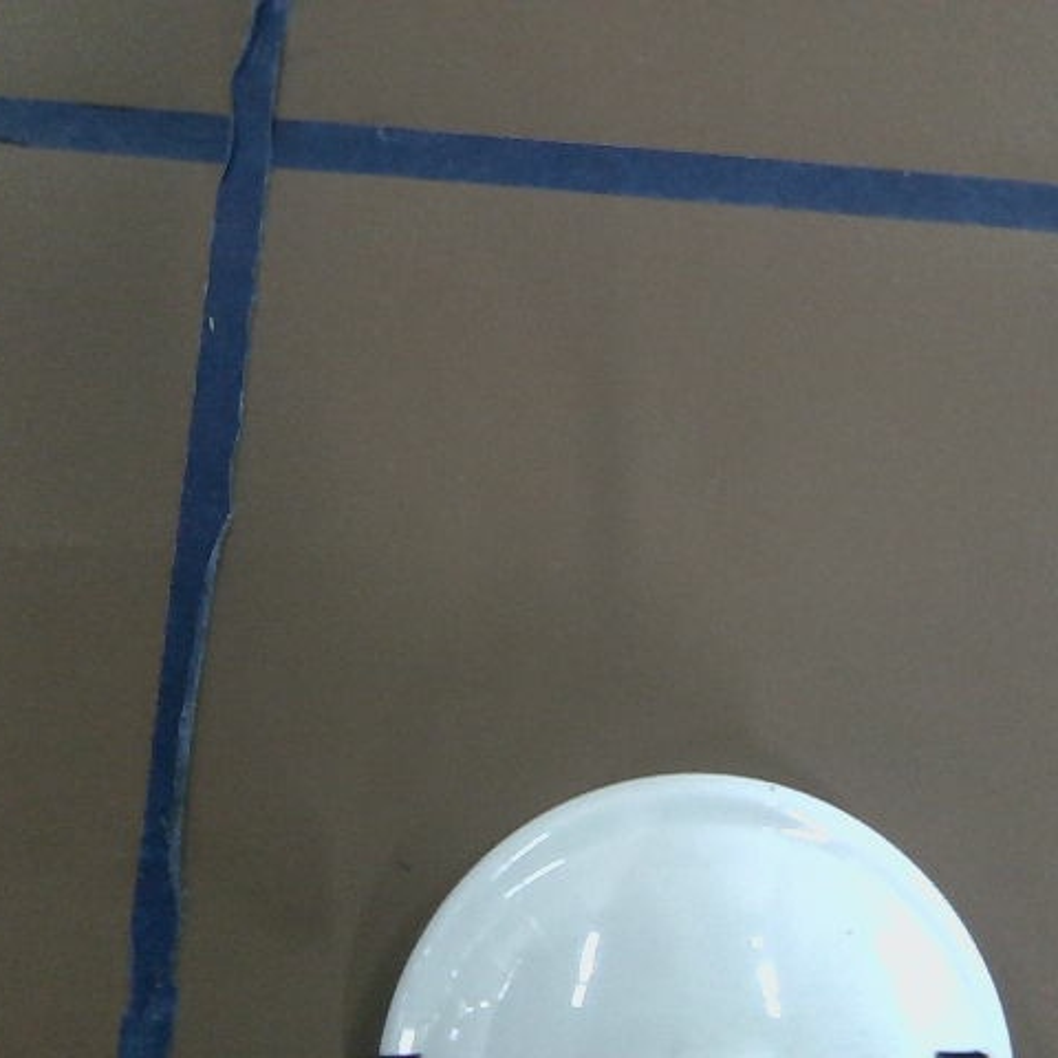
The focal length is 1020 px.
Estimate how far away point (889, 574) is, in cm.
19.1
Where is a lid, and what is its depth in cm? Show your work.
Position in the image: (693, 929)
Opposite edges: (435, 915), (957, 915)
Size in the image = 957 − 435 = 522 px
True size ≈ 9.2 cm
Distance from the camera = focal length × true size ÷ size in the image = 1020 × 9.2 ÷ 522 = 18.0 cm
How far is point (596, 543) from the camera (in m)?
0.192
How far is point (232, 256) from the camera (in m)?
0.195
